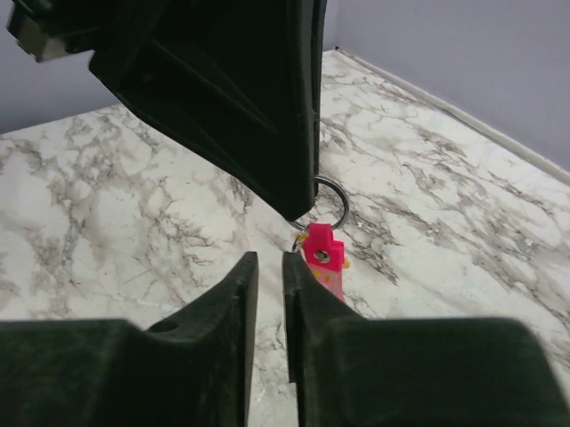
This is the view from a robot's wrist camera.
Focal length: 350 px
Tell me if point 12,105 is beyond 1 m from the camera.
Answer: no
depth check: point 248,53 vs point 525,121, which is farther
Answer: Point 525,121, by depth.
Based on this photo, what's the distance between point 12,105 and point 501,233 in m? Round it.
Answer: Roughly 0.78 m in a straight line.
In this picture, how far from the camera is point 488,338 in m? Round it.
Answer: 0.03 m or so.
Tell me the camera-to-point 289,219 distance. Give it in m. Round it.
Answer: 0.14 m from the camera.
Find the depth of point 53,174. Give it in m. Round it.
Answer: Somewhere near 0.50 m.
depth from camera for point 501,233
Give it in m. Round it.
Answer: 0.43 m, roughly.
